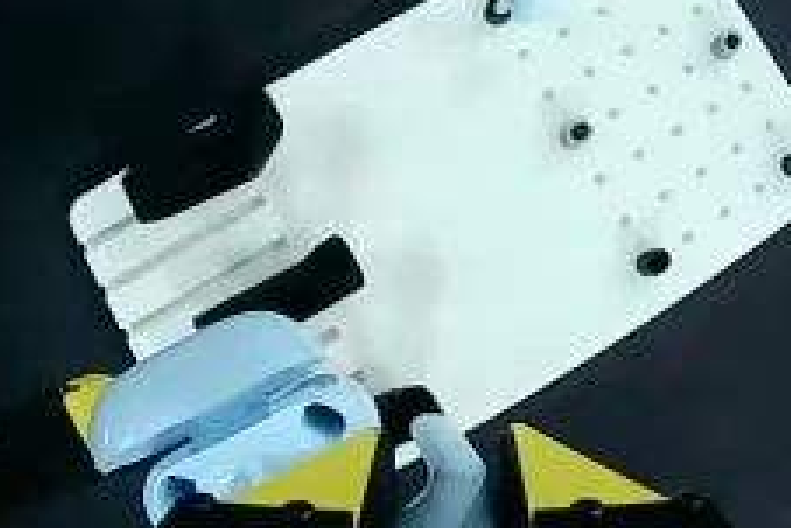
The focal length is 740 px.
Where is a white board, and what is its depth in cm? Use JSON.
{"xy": [495, 229], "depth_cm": 28.9}
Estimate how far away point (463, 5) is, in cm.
30.2
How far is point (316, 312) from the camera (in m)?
0.27
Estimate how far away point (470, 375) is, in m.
0.28
